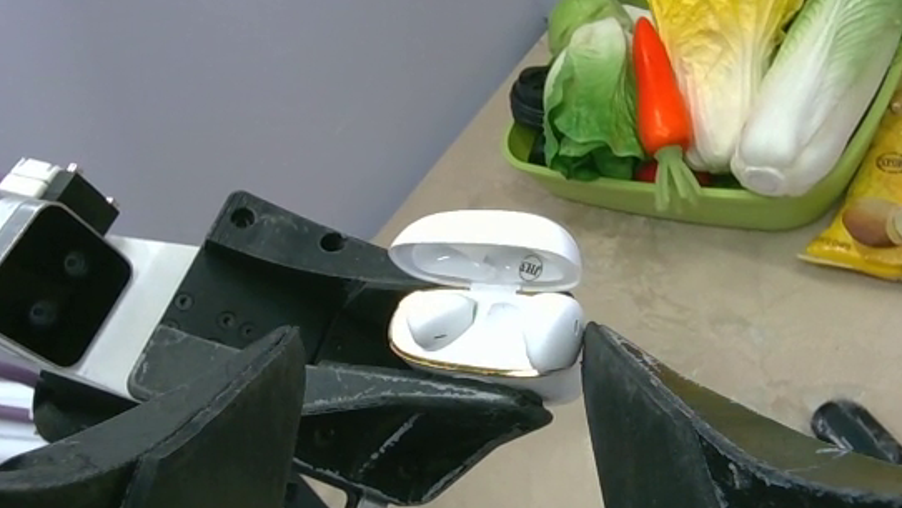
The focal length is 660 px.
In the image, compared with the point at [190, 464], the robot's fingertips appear higher.
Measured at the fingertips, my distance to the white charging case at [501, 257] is 0.027 meters.
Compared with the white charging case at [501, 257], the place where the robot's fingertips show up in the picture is lower.
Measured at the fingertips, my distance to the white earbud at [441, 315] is 0.016 meters.
